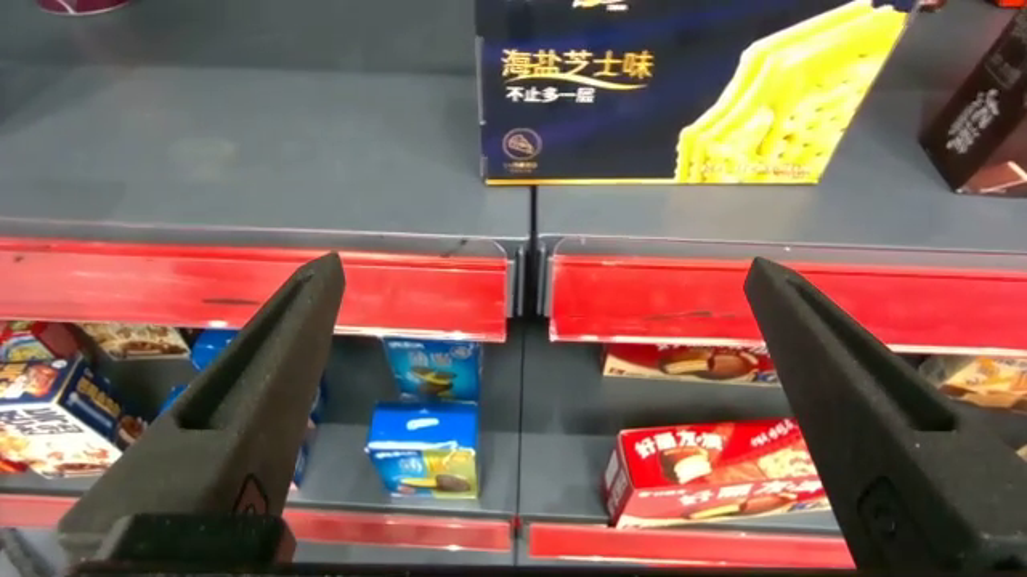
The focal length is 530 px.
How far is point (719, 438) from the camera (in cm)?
50.5
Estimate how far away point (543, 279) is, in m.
0.243
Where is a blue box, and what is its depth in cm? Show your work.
Position in the image: (422, 439)
Edge pixels: (366, 449), (475, 451)
Size in the image = sqrt((475 - 366)**2 + (451 - 449)**2) = 109 px
Real size ~ 10.1 cm
Depth = focal length * real size / size in the image = 530 * 10.1 / 109 = 49.1 cm
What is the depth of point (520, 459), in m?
0.606
